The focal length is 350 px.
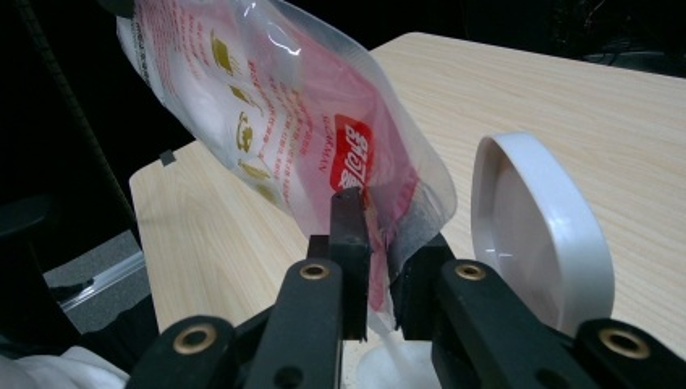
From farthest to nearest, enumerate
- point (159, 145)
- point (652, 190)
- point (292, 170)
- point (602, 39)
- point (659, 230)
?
point (602, 39) > point (159, 145) > point (652, 190) > point (659, 230) > point (292, 170)

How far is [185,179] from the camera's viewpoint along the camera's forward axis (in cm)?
50.5

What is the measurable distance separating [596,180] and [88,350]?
54.7 centimetres

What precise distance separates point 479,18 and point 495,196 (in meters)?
1.594

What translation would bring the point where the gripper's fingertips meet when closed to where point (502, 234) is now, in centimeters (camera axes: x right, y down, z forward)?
(6.0, 1.1, 3.8)

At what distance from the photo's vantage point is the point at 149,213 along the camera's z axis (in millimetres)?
463

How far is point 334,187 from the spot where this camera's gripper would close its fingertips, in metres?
0.018

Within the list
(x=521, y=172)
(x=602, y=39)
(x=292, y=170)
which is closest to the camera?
(x=521, y=172)

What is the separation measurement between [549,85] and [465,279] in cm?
47.6

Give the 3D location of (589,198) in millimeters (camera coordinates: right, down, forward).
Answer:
(217, 4, 306)

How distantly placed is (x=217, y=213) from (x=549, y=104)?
16.52 inches

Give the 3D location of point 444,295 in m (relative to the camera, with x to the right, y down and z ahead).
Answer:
(0.021, 0.021, 0.071)

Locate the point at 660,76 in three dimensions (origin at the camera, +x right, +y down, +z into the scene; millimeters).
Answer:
(368, -135, 404)

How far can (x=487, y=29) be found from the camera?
4.861 ft

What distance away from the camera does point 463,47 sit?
0.594m

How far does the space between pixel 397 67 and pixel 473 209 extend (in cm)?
49.6

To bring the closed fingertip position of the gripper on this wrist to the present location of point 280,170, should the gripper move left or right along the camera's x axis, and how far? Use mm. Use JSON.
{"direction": "left", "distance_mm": 34}

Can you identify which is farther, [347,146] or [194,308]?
[194,308]

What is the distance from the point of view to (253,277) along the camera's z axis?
0.336 meters

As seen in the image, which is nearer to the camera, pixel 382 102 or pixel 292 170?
pixel 382 102

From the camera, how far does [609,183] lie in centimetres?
31.2

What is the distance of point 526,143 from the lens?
11.1 cm

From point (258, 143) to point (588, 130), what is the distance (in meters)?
0.372

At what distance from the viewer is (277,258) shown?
34.6 centimetres

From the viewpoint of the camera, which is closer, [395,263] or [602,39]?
[395,263]

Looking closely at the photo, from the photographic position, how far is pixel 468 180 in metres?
0.358

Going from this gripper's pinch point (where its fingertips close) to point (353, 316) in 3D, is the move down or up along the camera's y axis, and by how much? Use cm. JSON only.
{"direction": "down", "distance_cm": 2.2}
